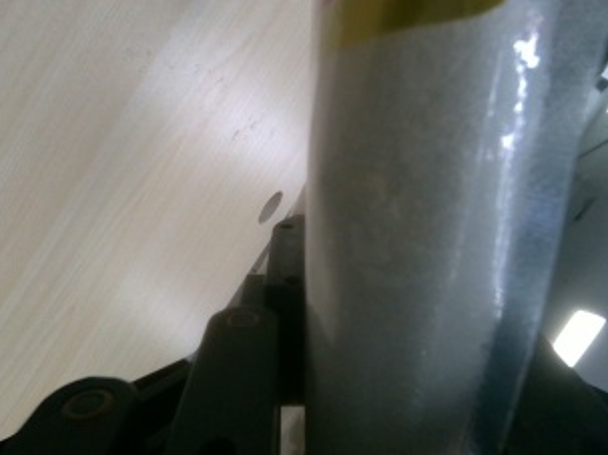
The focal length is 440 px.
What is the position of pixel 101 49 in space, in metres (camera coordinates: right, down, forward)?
(-0.101, -0.089, 0.215)

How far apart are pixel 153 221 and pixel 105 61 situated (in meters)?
0.147

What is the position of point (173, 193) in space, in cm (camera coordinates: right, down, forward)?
(-10.3, -2.7, 34.6)

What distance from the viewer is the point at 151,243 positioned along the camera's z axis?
35.6 cm

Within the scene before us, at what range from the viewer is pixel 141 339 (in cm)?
43.3

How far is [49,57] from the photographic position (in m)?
0.194

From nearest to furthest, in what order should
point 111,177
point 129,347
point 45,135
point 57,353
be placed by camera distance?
1. point 45,135
2. point 111,177
3. point 57,353
4. point 129,347

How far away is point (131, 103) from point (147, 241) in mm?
131

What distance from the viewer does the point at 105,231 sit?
303 mm

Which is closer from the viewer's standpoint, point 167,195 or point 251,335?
point 251,335

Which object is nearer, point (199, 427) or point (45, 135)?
point (199, 427)

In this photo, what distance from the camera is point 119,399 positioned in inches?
2.50

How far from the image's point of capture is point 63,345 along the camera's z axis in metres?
0.338

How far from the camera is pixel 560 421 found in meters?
0.059

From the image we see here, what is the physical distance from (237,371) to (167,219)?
1.026ft

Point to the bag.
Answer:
[422,231]

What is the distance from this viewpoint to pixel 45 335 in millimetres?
313
